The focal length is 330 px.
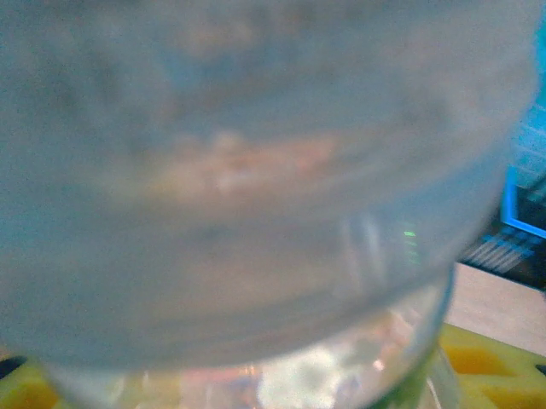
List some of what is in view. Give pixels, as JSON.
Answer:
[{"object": "clear bottle", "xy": [256, 213]}]

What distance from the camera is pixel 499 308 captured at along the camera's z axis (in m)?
0.73

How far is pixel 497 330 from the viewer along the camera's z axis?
2.252 feet

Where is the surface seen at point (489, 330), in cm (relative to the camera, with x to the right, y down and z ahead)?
(44.7, 26.1, 67.9)

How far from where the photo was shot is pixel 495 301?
29.36 inches

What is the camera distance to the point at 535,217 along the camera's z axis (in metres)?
0.70

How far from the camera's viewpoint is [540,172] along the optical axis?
621 mm

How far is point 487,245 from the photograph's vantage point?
764 mm

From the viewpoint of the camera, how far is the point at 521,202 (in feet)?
2.21

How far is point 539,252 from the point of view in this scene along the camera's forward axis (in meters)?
0.76

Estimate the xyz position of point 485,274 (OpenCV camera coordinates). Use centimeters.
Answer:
(51.7, 17.2, 79.8)

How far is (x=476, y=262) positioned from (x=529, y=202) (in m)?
0.20

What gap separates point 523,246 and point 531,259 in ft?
0.19
